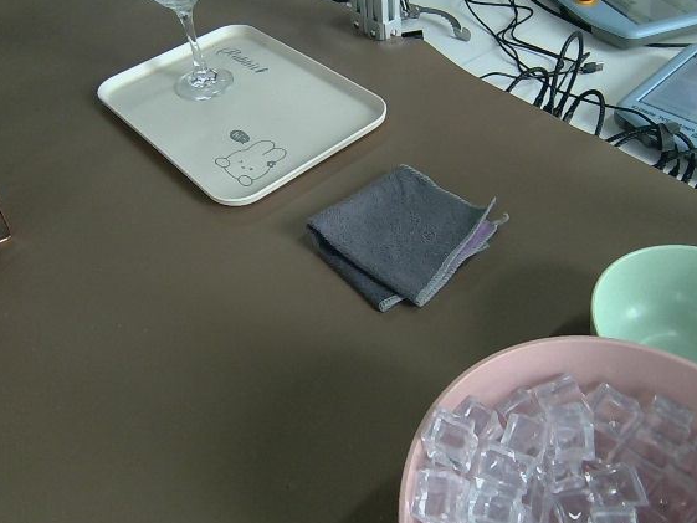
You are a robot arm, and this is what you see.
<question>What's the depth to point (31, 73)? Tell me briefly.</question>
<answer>Roughly 75.1 cm from the viewpoint.</answer>
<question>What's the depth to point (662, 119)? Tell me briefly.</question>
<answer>Roughly 70.9 cm from the viewpoint.</answer>
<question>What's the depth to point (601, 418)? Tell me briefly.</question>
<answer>Roughly 32.3 cm from the viewpoint.</answer>
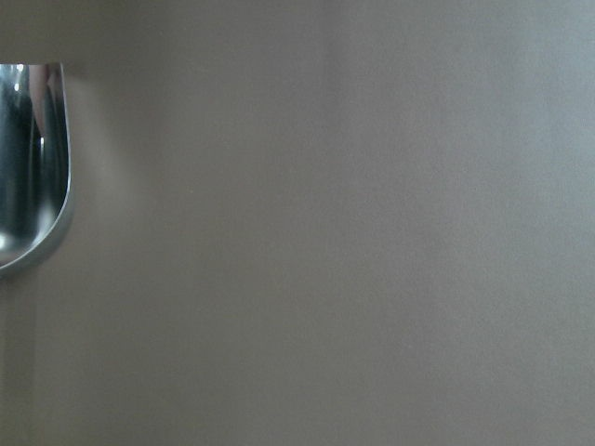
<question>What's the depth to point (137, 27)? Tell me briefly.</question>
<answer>Roughly 29.3 cm from the viewpoint.</answer>
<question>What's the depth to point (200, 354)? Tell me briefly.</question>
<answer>Roughly 27.0 cm from the viewpoint.</answer>
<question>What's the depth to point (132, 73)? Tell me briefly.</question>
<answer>Roughly 28.9 cm from the viewpoint.</answer>
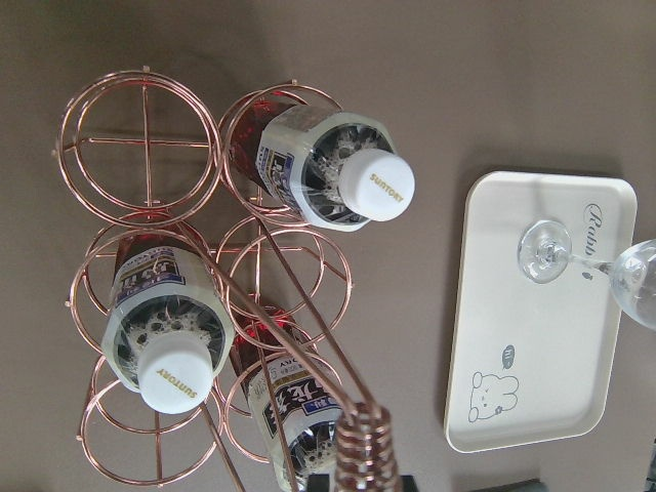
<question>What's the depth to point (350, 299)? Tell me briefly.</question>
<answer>Roughly 46.1 cm from the viewpoint.</answer>
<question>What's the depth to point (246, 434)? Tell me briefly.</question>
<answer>Roughly 45.2 cm from the viewpoint.</answer>
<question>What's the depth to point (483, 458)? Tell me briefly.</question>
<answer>Roughly 54.7 cm from the viewpoint.</answer>
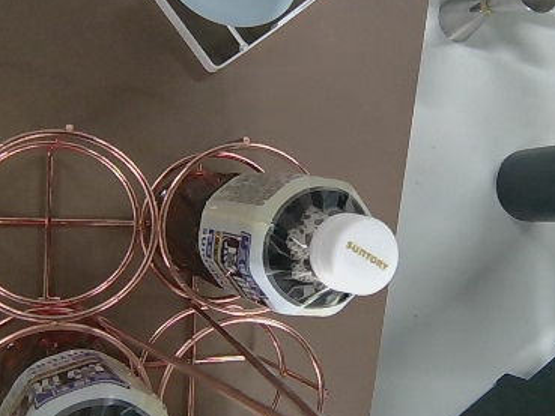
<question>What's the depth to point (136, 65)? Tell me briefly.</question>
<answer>Roughly 44.8 cm from the viewpoint.</answer>
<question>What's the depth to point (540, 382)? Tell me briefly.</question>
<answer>Roughly 61.6 cm from the viewpoint.</answer>
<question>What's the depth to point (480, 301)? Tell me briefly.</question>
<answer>Roughly 65.0 cm from the viewpoint.</answer>
